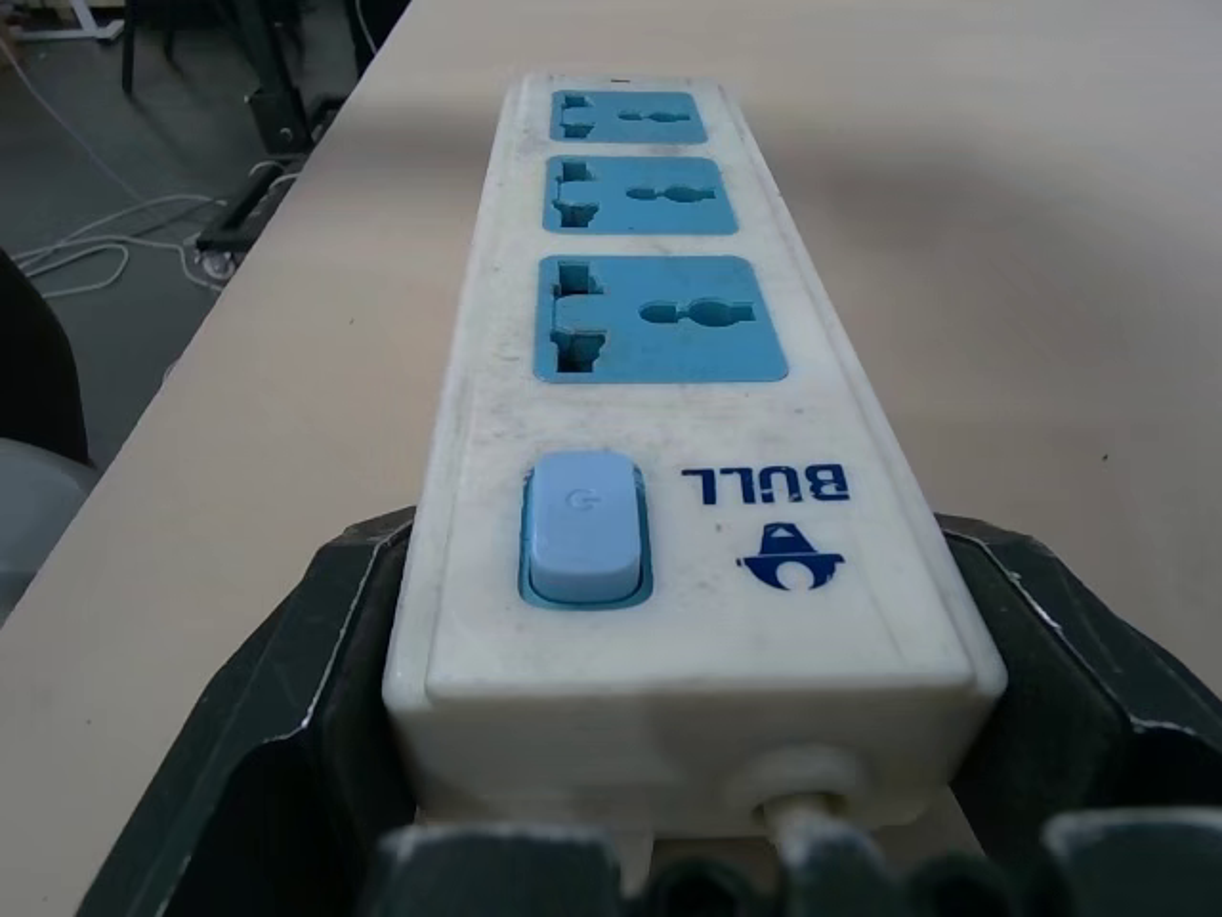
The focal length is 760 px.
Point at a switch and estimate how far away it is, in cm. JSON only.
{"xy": [583, 514], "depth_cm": 6.9}
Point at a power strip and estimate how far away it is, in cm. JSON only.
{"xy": [684, 602], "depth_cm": 6.6}
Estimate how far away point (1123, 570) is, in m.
0.120
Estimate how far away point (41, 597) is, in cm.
11.9
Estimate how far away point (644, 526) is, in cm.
7.2
